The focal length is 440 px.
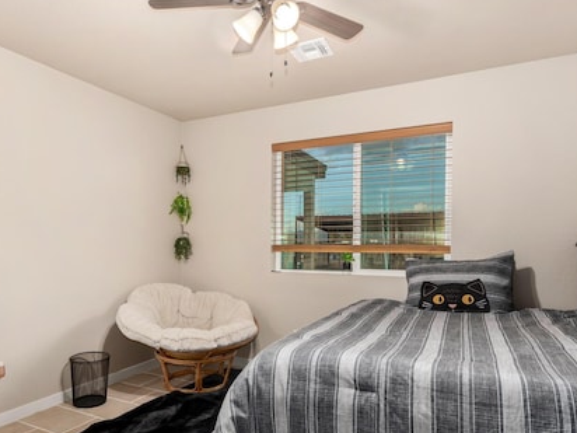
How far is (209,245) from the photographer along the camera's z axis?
14.3 ft

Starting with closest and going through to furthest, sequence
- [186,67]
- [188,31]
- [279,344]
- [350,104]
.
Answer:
[279,344], [188,31], [186,67], [350,104]

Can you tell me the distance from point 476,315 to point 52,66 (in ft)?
10.8

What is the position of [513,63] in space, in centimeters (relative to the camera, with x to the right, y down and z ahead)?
(156, -107, 336)

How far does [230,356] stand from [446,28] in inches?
108

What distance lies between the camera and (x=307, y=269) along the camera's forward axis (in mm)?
4086

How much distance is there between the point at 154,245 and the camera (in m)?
4.10

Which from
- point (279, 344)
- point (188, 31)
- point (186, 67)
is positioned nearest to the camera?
point (279, 344)

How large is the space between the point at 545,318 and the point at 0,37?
3.65 meters

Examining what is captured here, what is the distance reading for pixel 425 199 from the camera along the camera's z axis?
3.67 meters

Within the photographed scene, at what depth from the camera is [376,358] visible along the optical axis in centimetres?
167

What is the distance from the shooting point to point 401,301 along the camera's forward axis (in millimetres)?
3435

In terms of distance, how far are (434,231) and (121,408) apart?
8.90ft

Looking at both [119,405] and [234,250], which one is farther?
[234,250]

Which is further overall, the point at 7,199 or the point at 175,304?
the point at 175,304

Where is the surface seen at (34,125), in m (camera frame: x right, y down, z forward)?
(-1.79, -0.64, 2.96)

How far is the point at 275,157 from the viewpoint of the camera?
4.17 metres

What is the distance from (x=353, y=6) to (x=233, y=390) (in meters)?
2.02

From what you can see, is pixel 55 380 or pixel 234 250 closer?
pixel 55 380

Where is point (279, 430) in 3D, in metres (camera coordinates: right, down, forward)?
(-0.04, 0.82, 1.66)

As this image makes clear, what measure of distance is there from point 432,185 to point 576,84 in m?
1.10

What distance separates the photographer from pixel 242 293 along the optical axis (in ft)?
13.7

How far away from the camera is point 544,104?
3.30 meters
